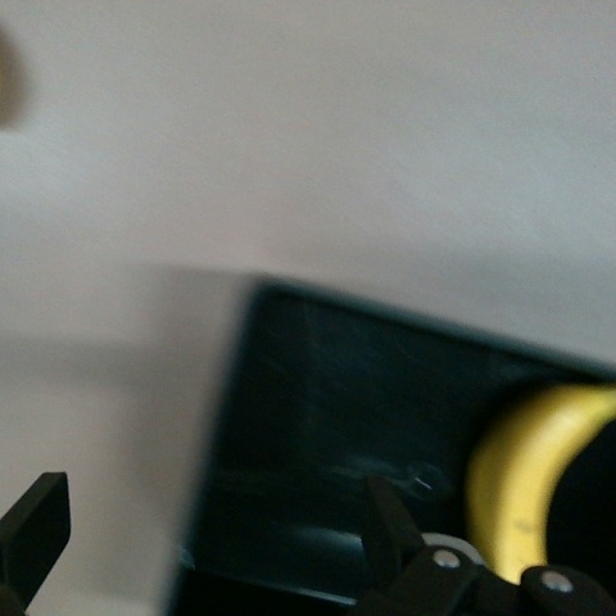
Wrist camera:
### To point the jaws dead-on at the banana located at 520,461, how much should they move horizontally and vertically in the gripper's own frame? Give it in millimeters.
You'd move 178 mm to the right and 41 mm down.

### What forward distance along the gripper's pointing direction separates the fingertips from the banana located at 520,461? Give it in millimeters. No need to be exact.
Estimated 136 mm.

